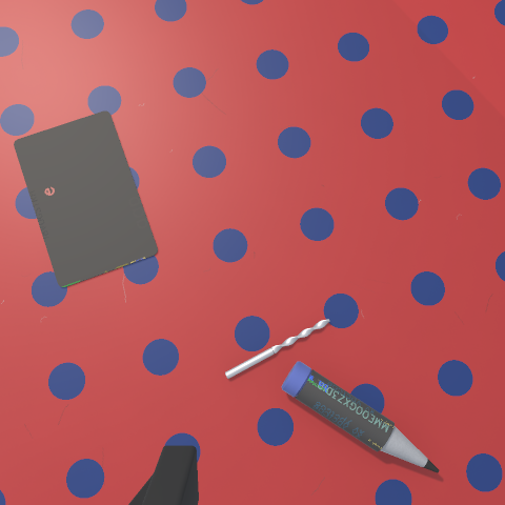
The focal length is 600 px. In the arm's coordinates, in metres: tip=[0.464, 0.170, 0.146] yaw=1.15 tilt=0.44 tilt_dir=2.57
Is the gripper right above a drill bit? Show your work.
Drill bit: pixel (274, 349)
Where the gripper would land: (287, 408)
Offset right in the picture ≈ -0.006 m
Offset up in the picture ≈ 0.029 m
Picture right, in the arm's axes = (cos(yaw), sin(yaw)) = (cos(1.15), sin(1.15)) = (0.408, 0.913)
Picture up, in the arm's axes = (-sin(yaw), cos(yaw)) = (-0.913, 0.408)
Move = offset right × picture right + offset up × picture up = -0.006 × (0.408, 0.913) + 0.029 × (-0.913, 0.408) = (-0.029, 0.006) m
New position = tip + move = (0.464, 0.170) + (-0.029, 0.006) = (0.435, 0.176) m
Length of the move = √((-0.029)² + 0.006²) = 0.030 m
Lined up (within 0.02 m)? 0.030 ≥ 0.02, so no
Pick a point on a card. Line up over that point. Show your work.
Card: pixel (84, 199)
Where the gripper would land: (287, 408)
Offset right in the picture ≈ -0.107 m
Offset up in the picture ≈ 0.108 m
Picture right, in the arm's axes = (cos(yaw), sin(yaw)) = (cos(1.15), sin(1.15)) = (0.408, 0.913)
Picture up, in the arm's axes = (-sin(yaw), cos(yaw)) = (-0.913, 0.408)
Move = offset right × picture right + offset up × picture up = -0.107 × (0.408, 0.913) + 0.108 × (-0.913, 0.408) = (-0.142, -0.054) m
New position = tip + move = (0.464, 0.170) + (-0.142, -0.054) = (0.322, 0.116) m
Length of the move = √((-0.142)² + (-0.054)²) = 0.152 m
Lined up before the move (within 0.02 m)? 0.152 ≥ 0.02, so no
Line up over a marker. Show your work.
Marker: pixel (351, 415)
Where the gripper would land: (287, 408)
Offset right in the picture ≈ 0.031 m
Offset up in the picture ≈ -0.003 m
Picture right, in the arm's axes = (cos(yaw), sin(yaw)) = (cos(1.15), sin(1.15)) = (0.408, 0.913)
Picture up, in the arm's axes = (-sin(yaw), cos(yaw)) = (-0.913, 0.408)
Move = offset right × picture right + offset up × picture up = 0.031 × (0.408, 0.913) + (-0.003) × (-0.913, 0.408) = (0.015, 0.027) m
New position = tip + move = (0.464, 0.170) + (0.015, 0.027) = (0.479, 0.197) m
Length of the move = √(0.015² + 0.027²) = 0.031 m
Lined up before the move (within 0.02 m)? 0.031 ≥ 0.02, so no
